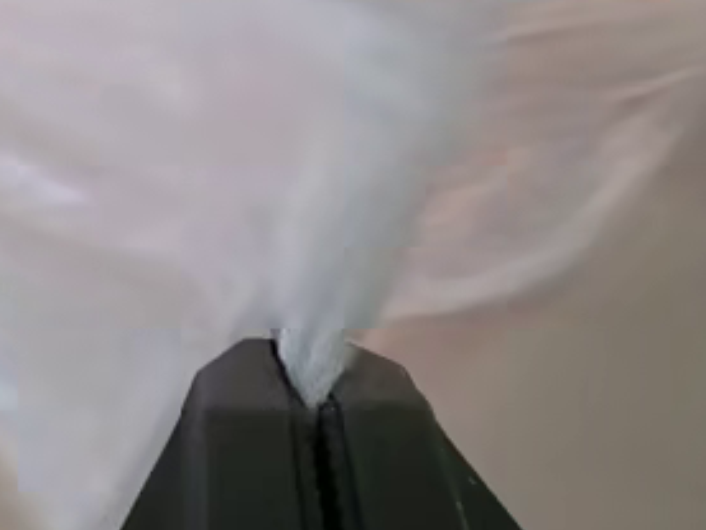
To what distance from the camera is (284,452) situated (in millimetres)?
72

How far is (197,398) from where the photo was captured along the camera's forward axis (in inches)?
3.09

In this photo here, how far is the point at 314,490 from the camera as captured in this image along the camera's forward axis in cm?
7.1

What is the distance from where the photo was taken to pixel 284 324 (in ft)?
0.318

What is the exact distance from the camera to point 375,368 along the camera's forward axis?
85mm

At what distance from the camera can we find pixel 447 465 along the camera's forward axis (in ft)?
0.241

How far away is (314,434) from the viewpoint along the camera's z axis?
0.077 m

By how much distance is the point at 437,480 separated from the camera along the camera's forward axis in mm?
72
